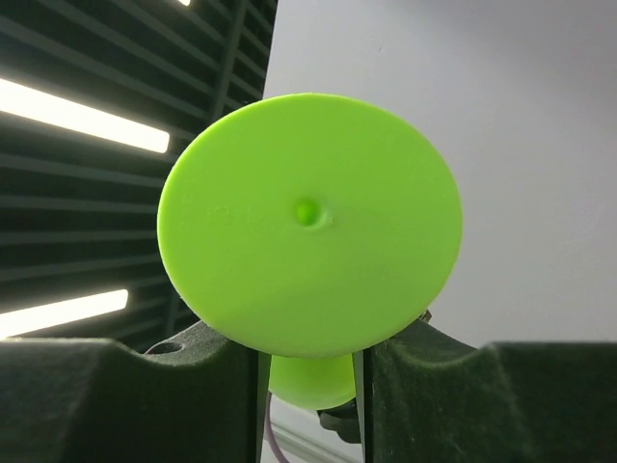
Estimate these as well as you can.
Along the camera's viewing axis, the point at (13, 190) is 59 inches out.
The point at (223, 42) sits 91 inches from the camera.
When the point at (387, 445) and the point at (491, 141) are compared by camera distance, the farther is the point at (491, 141).
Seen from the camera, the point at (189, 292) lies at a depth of 3 inches.
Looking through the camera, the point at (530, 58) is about 23 inches away.
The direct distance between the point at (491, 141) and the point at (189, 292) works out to 25 inches.
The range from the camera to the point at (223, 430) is 3 inches.
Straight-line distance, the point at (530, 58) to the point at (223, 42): 85 inches.
